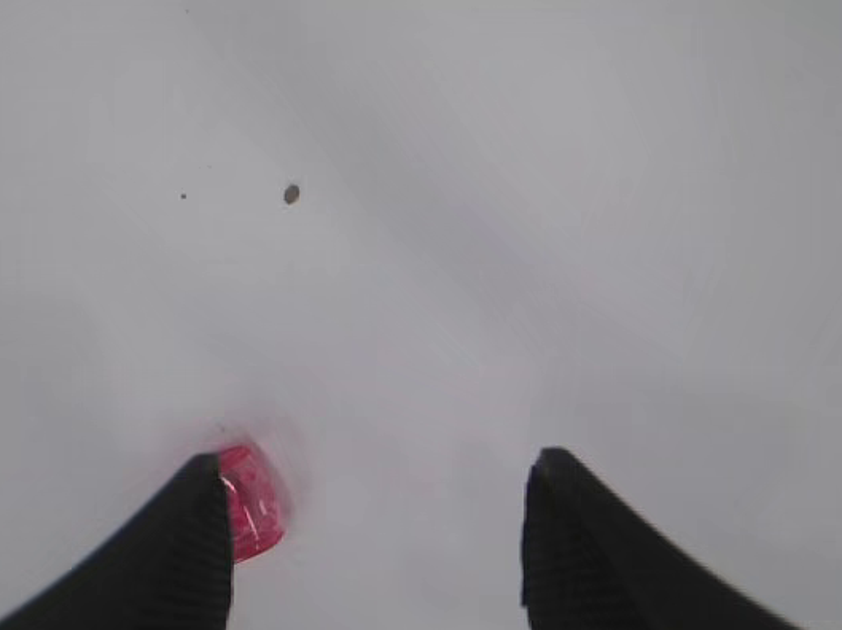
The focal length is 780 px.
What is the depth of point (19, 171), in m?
0.271
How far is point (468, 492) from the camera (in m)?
0.289
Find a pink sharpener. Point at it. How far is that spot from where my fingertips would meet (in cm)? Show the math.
Where the fingertips would meet: pixel (373, 473), depth: about 12.1 cm
Pink sharpener: pixel (252, 505), depth: about 27.5 cm
Ahead = object depth - fingertip depth = 27.5 - 12.1 = 15.4 cm
Right of the fingertips: about -4.4 cm
Down from the fingertips: about 4.3 cm
Distance = sqrt(ahead^2 + right^2 + down^2) = sqrt(15.4^2 + (-4.4)^2 + 4.3^2) = 16.6 cm
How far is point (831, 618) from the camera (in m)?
0.297
